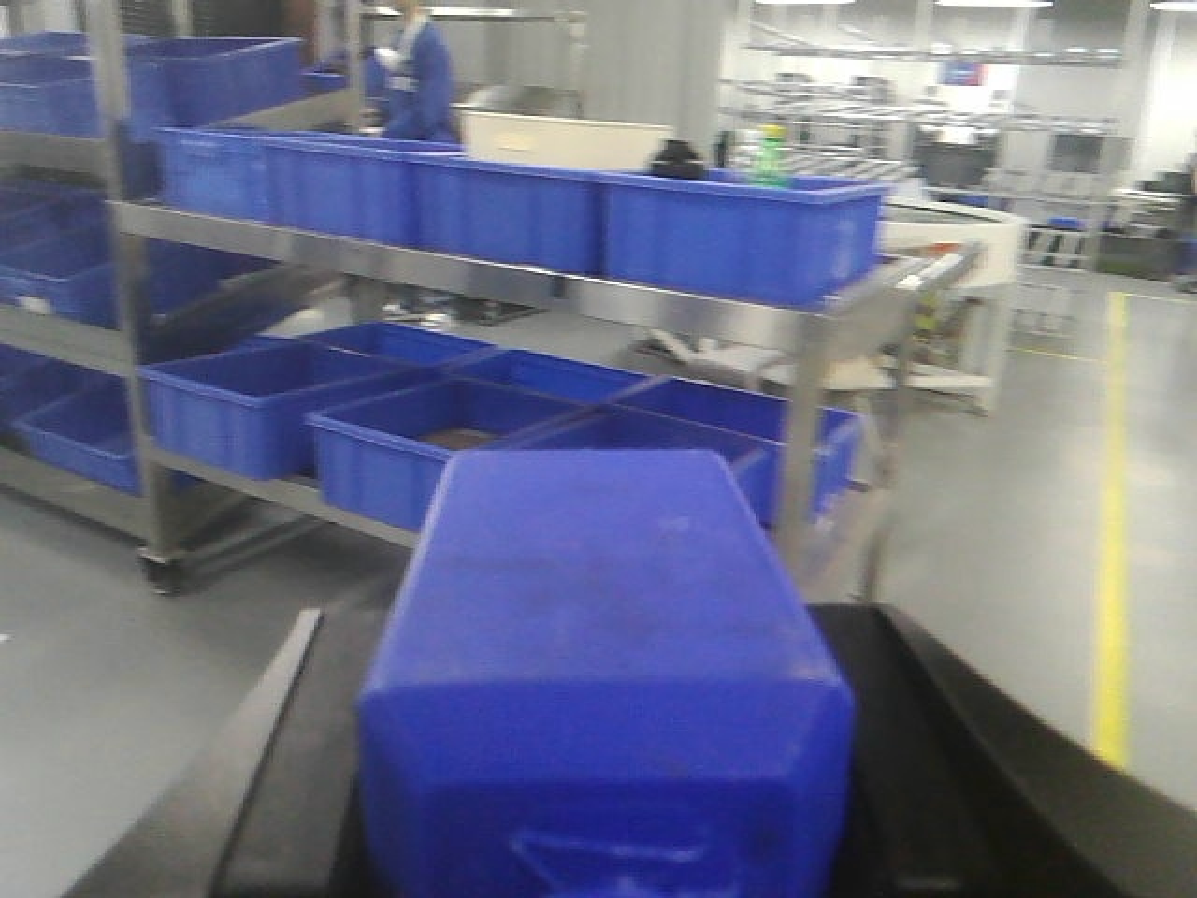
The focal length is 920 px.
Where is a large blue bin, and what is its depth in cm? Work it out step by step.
Location: (605, 709)
Opposite edges: (369, 674), (840, 674)
Span in the image = 840 − 369 = 471 px
Real span ≈ 3.8 cm
Depth = focal length × real span ÷ span in the image = 920 × 3.8 ÷ 471 = 7.4 cm
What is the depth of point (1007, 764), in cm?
7.6
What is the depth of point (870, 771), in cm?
7.9
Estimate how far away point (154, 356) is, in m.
1.94
